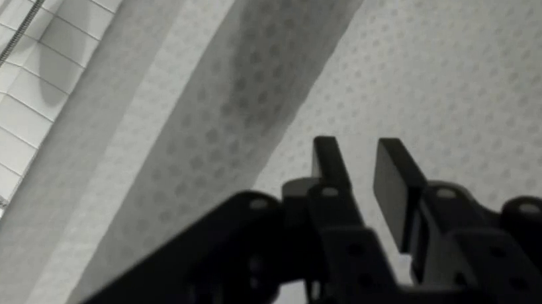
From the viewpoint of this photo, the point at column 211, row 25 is 0.158 meters away.
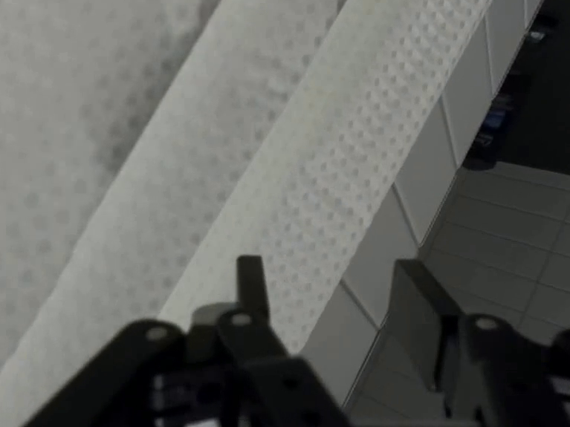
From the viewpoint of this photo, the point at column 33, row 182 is 0.201 meters away.
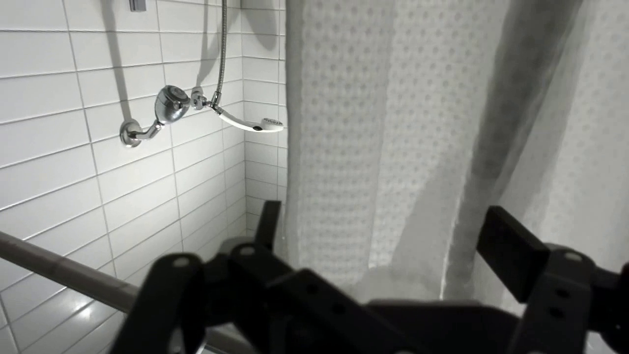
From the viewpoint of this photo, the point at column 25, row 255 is 0.395 meters away.
